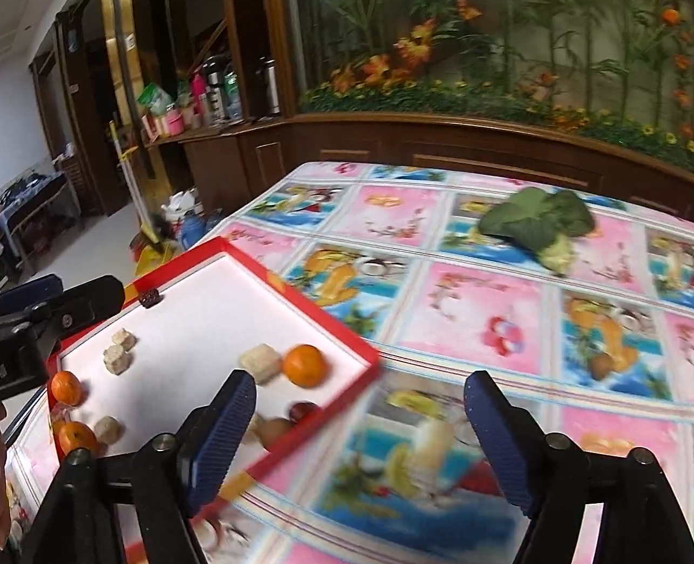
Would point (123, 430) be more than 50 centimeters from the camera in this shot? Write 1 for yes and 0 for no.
0
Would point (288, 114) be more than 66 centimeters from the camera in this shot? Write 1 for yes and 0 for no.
1
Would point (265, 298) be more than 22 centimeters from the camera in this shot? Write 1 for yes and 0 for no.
1
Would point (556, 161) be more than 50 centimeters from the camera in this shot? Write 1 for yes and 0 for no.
1
